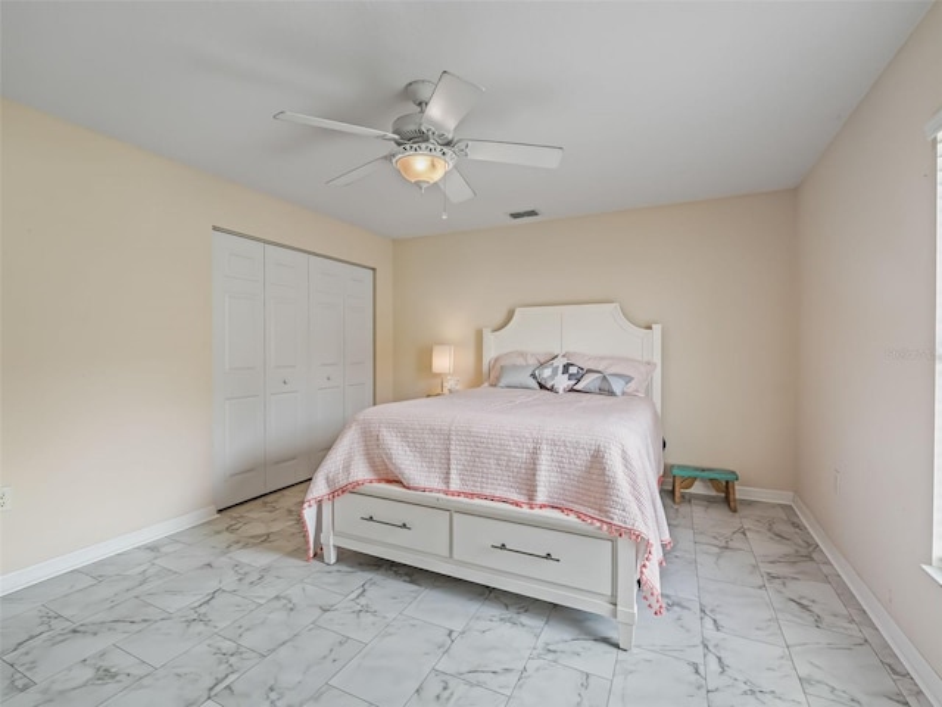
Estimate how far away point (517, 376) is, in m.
3.674
